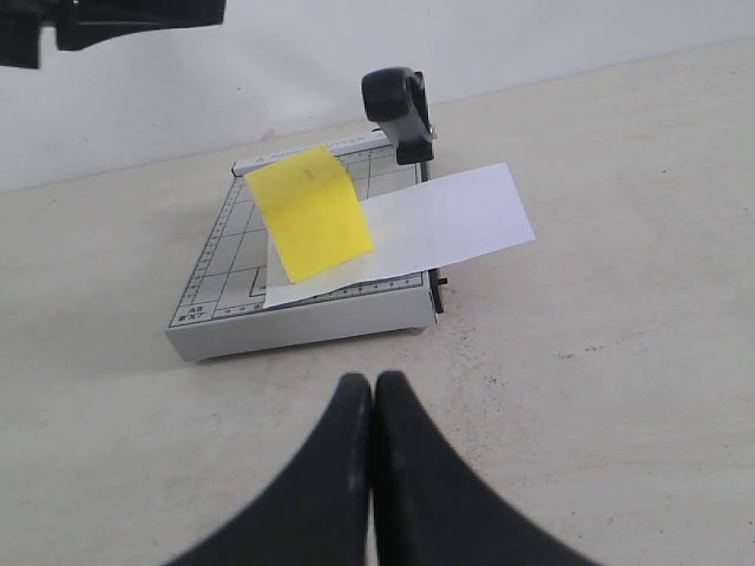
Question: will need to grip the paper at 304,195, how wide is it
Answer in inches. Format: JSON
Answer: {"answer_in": 2.3}

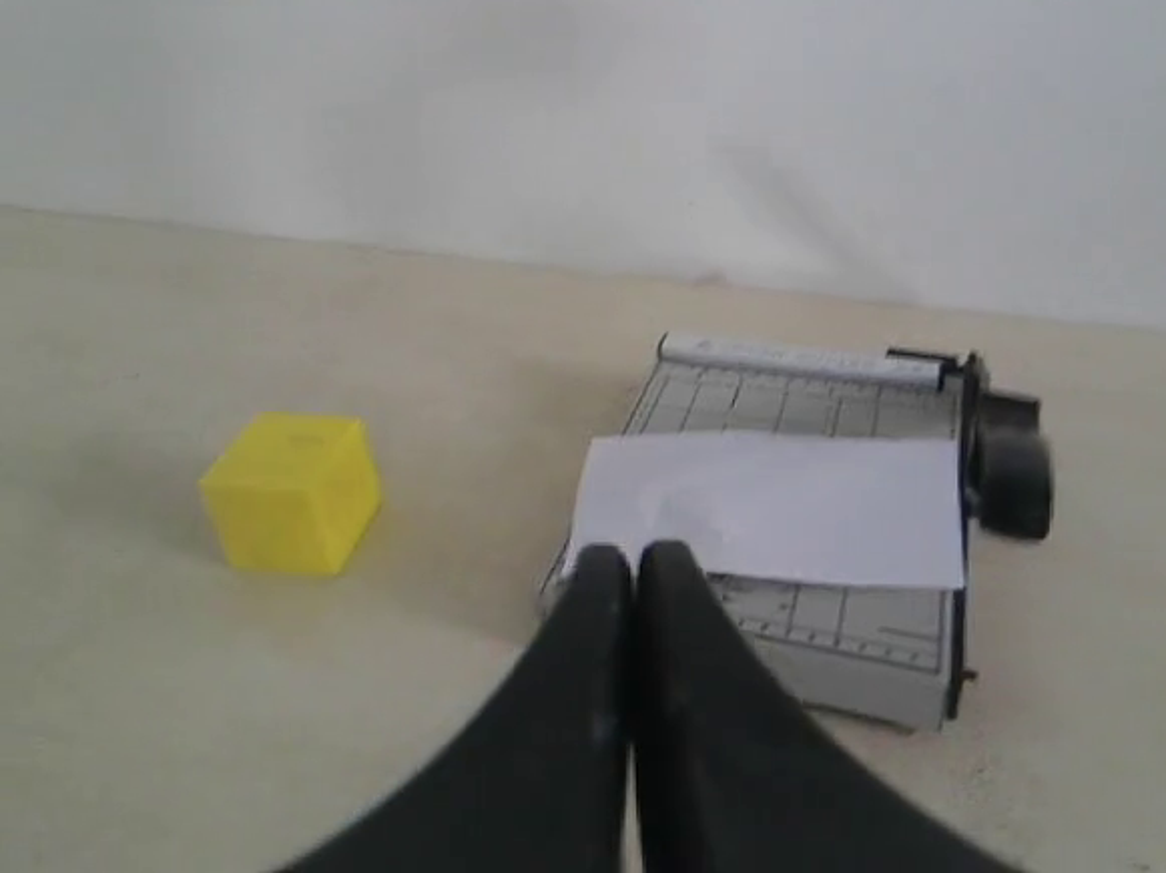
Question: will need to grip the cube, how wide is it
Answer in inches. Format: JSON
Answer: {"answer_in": 3.6}

